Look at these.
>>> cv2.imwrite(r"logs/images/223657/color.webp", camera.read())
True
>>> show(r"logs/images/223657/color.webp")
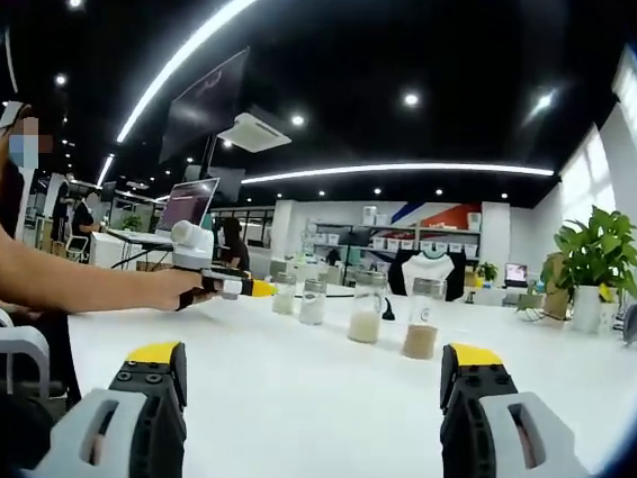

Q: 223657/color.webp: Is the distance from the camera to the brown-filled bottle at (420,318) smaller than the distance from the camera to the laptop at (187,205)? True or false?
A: True
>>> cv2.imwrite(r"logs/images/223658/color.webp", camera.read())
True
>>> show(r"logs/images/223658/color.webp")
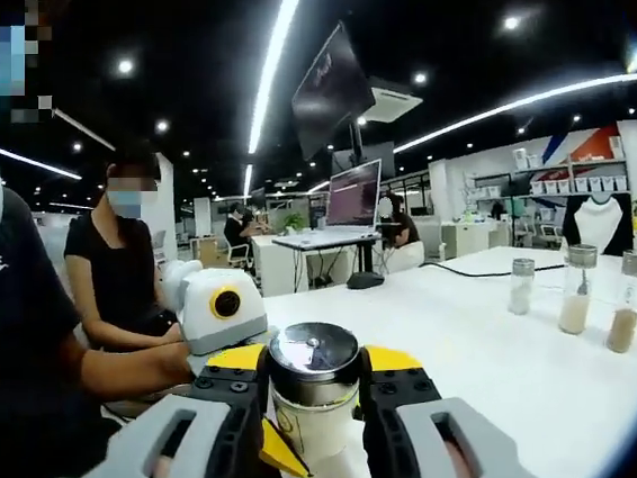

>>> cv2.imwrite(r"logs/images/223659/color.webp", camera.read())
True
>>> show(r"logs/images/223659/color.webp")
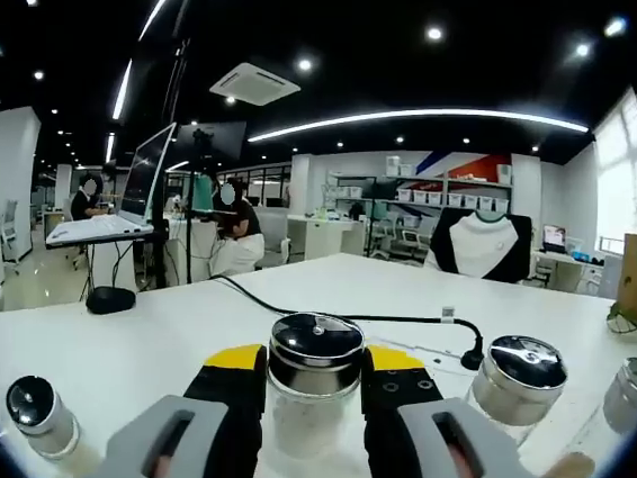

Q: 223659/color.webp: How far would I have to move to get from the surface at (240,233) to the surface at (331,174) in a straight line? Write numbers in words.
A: Four hundred five centimetres
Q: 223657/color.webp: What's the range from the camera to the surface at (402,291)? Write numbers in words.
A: One hundred nineteen centimetres
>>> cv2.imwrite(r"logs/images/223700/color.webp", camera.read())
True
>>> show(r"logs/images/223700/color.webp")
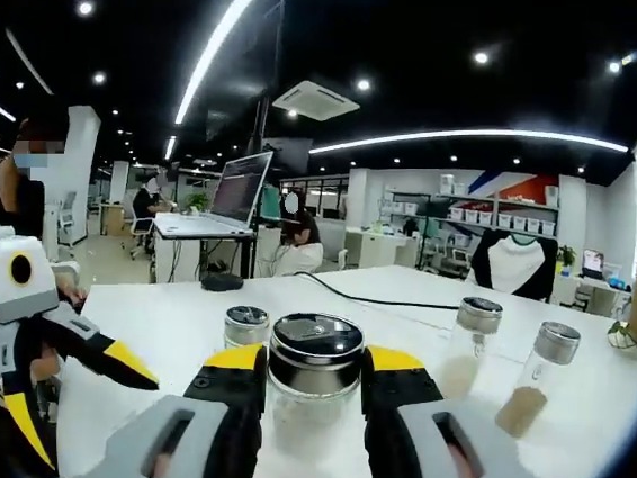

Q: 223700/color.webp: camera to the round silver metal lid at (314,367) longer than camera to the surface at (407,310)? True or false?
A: False
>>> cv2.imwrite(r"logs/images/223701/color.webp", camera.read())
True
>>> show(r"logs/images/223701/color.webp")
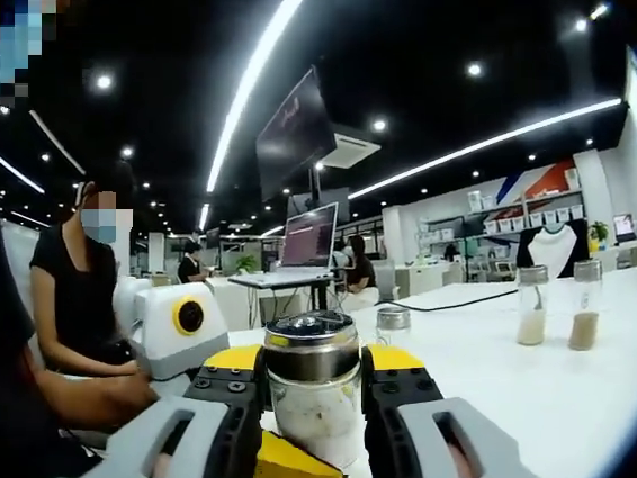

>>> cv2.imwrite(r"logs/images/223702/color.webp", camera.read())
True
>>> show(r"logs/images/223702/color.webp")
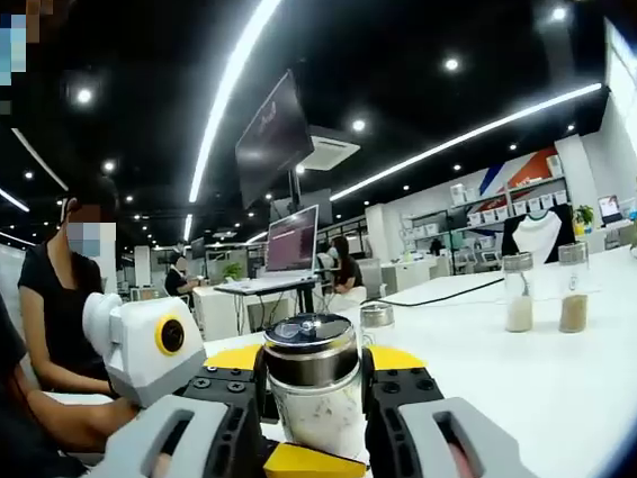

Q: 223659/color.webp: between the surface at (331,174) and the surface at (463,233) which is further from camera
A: The surface at (331,174)
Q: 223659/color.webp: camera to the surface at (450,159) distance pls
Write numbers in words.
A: Four hundred thirty-eight centimetres
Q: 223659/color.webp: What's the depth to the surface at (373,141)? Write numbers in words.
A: Five hundred twenty centimetres
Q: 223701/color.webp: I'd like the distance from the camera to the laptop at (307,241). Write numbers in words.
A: Eighty-eight centimetres
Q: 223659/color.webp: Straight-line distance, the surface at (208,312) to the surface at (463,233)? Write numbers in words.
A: Ninety-six centimetres
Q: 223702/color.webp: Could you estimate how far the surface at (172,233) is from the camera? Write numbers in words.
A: Five hundred fifty-five centimetres
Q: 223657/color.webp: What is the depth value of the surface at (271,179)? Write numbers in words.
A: Five hundred six centimetres
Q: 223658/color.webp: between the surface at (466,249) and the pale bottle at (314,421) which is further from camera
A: The surface at (466,249)
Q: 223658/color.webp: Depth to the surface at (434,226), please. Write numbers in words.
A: Two hundred forty-nine centimetres
